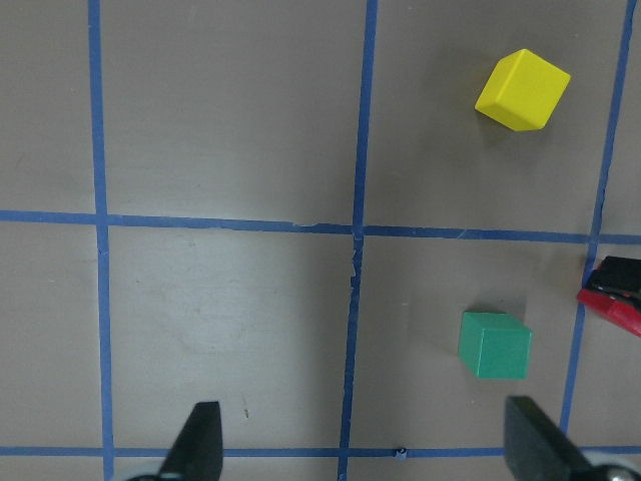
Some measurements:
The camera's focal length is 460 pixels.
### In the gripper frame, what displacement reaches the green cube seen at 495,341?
Right by 14.7 centimetres, down by 6.3 centimetres and forward by 26.4 centimetres

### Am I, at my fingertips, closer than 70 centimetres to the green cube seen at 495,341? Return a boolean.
True

